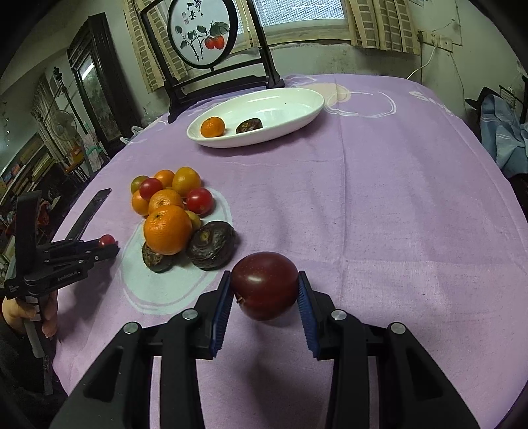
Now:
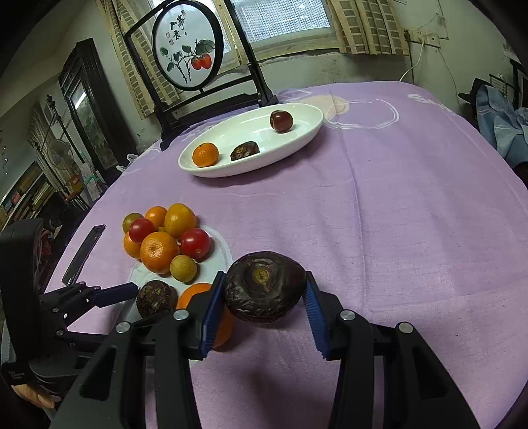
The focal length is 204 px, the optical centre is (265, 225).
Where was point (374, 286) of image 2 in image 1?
[350, 243]
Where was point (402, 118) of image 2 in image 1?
[399, 111]
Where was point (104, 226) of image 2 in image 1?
[109, 190]
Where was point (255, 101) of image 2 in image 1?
[263, 83]
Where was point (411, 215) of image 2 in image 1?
[390, 191]
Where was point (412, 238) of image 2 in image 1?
[389, 209]
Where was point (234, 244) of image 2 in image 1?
[234, 203]
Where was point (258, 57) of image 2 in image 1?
[269, 41]
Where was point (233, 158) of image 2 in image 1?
[238, 132]
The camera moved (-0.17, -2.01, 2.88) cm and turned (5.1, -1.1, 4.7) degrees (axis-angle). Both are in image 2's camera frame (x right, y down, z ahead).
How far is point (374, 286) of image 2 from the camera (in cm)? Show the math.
Match in image 1: (350, 243)
Lens distortion: too large to triangulate
Depth by eye: about 12.0 cm
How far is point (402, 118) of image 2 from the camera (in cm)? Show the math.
Match in image 1: (399, 111)
Lens distortion: too large to triangulate
Depth by eye: about 24.9 cm
